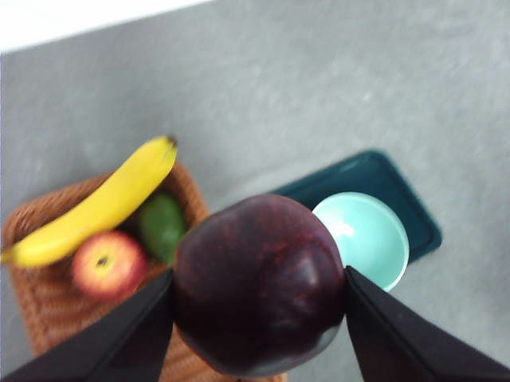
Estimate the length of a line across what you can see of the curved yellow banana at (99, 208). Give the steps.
True span ≈ 18.3 cm
Edges: (23, 266), (176, 150)
Apparent span = sqrt((176 - 23)^2 + (266 - 150)^2) = 192 px
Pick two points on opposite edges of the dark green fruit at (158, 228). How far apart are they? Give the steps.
True span ≈ 6.3 cm
Edges: (148, 252), (172, 198)
Apparent span = sqrt((172 - 148)^2 + (252 - 198)^2) = 59 px
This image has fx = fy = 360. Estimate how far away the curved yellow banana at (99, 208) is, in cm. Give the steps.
Distance from the camera = focal length * true span / apparent span = 360 * 18.3 / 192 = 34.3 cm
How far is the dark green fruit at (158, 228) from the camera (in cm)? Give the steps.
Distance from the camera = focal length * true span / apparent span = 360 * 6.3 / 59 = 38.4 cm
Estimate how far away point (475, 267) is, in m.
0.479
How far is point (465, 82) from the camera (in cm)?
60.7
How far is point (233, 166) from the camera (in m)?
0.495
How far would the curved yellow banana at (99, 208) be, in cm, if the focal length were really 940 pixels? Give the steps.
Distance from the camera = focal length * true span / apparent span = 940 * 18.3 / 192 = 89.6 cm
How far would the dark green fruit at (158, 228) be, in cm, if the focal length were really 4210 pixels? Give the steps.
Distance from the camera = focal length * true span / apparent span = 4210 * 6.3 / 59 = 449.5 cm
